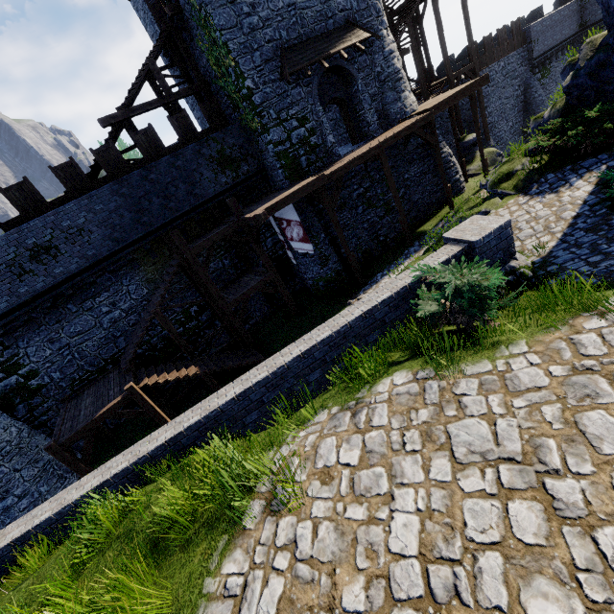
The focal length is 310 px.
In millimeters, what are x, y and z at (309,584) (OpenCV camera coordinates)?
(22, 2536, 2803)

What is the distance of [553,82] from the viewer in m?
30.7

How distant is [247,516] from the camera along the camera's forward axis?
11.9 feet

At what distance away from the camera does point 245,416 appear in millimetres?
6105

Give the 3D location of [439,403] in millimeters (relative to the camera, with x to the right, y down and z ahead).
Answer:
(1612, 1170, 3725)

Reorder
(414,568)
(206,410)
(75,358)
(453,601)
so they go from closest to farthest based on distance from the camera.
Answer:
(453,601) → (414,568) → (206,410) → (75,358)

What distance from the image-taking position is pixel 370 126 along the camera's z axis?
1825cm

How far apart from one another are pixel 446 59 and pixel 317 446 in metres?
29.1

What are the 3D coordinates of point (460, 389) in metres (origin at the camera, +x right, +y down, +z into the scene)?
(1.88, 1.00, 3.76)

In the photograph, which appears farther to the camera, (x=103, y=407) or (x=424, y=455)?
(x=103, y=407)

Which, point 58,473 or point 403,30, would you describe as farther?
point 403,30

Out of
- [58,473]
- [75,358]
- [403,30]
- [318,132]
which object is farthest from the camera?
[403,30]

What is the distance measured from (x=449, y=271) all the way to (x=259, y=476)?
4078mm

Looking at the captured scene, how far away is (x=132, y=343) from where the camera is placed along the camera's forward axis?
46.2 feet

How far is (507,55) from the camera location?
27047 mm

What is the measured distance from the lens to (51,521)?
17.9ft

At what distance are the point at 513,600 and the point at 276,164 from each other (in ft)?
57.9

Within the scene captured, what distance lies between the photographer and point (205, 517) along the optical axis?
153 inches

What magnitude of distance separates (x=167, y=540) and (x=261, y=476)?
1.61 m

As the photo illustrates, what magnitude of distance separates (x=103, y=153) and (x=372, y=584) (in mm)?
18580

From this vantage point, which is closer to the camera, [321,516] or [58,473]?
[321,516]

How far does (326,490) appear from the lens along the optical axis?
3.47m

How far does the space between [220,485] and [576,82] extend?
17.6m
